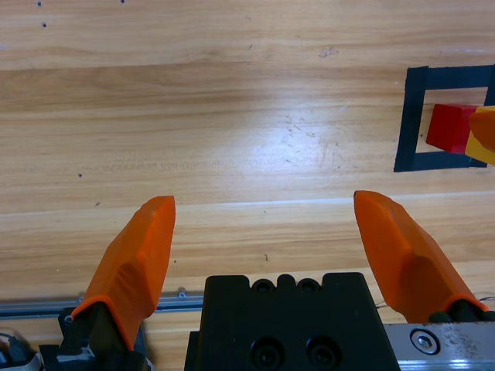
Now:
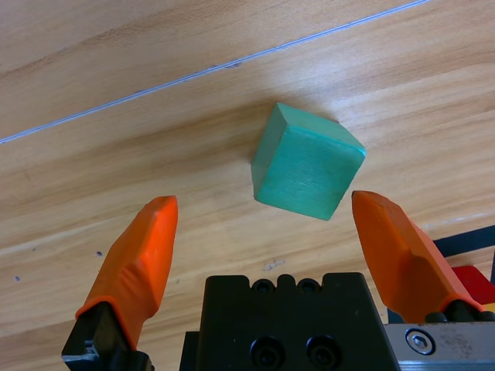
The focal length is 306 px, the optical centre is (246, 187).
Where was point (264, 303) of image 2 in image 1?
on the gripper
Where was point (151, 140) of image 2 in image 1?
out of view
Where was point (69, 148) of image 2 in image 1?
out of view
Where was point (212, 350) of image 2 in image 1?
on the gripper
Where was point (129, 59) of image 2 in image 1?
out of view
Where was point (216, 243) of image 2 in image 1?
[294, 14]
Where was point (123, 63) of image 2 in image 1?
out of view
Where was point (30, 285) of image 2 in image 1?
[129, 12]
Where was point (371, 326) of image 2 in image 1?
on the gripper
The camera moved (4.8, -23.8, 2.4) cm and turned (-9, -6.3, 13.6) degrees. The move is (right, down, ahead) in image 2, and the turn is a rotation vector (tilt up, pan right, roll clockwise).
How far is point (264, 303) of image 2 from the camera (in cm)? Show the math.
In image 1: it moves with the camera, so can't triangulate
Estimated depth ≈ 7.4 cm
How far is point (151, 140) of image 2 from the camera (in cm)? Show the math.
In image 1: out of view, so can't triangulate
Estimated depth ≈ 17.2 cm
